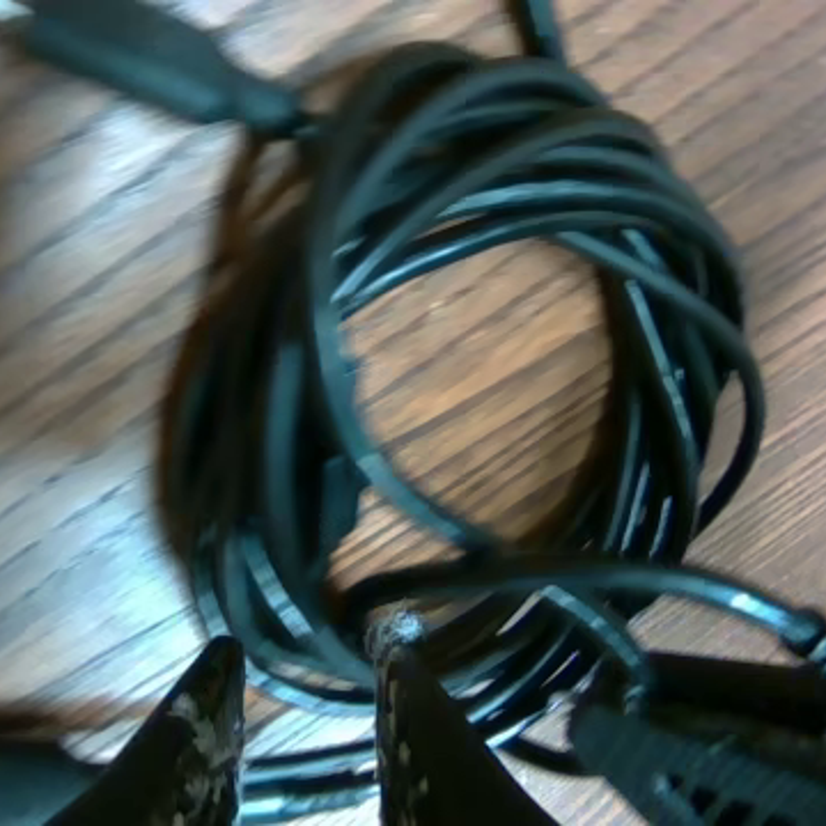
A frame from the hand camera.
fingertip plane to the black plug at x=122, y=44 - 2.7 cm
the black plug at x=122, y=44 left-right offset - 2.3 cm to the left
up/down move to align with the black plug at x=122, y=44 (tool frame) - 7.3 cm up
